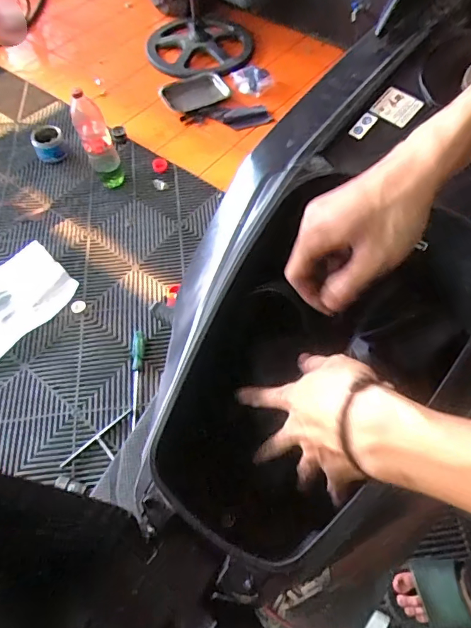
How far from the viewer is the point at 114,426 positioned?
1.045m

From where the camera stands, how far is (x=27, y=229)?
53.86 inches

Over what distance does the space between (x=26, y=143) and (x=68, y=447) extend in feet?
3.669

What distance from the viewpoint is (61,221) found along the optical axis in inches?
54.40

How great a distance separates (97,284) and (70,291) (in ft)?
0.253

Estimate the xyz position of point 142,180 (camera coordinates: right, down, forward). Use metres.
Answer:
(-0.309, -0.446, 1.464)

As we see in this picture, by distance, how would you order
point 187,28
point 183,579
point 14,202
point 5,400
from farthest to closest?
point 187,28 > point 14,202 > point 5,400 > point 183,579

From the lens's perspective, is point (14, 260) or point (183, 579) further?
point (14, 260)

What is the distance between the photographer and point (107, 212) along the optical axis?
4.607 feet

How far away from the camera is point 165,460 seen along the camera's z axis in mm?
518

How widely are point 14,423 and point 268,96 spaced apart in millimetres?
1433

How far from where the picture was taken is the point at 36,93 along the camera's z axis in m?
1.667

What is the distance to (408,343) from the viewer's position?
0.438 metres

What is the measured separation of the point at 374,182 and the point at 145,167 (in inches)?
51.22

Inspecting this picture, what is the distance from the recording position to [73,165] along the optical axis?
149.5 centimetres

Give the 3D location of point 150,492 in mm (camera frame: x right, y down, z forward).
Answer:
(-74, 156, 384)

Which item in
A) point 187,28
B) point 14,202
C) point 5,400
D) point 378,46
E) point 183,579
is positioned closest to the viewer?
point 183,579

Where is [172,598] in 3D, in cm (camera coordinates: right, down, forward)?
(-5.0, 22.6, 34.8)

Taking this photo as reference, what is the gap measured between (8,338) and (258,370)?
917 millimetres

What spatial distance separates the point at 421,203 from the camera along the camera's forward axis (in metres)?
0.304

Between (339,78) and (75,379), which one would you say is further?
(75,379)

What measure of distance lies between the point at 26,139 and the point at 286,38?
1.319m

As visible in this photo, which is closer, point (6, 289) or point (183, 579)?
point (183, 579)
